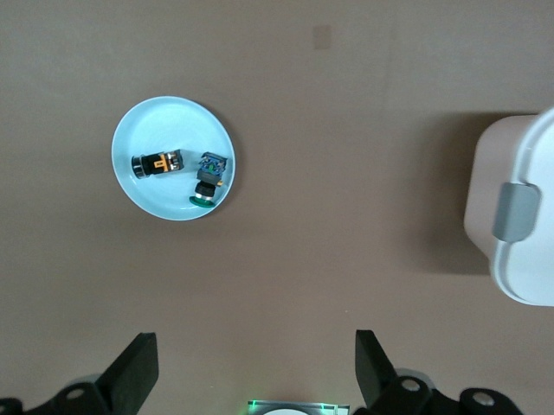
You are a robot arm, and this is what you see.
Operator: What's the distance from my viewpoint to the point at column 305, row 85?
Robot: 474 millimetres
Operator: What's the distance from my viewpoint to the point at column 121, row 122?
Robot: 481 millimetres
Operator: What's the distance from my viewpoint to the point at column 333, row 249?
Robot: 547 millimetres
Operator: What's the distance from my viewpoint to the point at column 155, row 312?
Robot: 600 millimetres
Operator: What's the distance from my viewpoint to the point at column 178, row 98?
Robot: 470 millimetres
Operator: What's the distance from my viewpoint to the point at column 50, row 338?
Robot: 628 millimetres
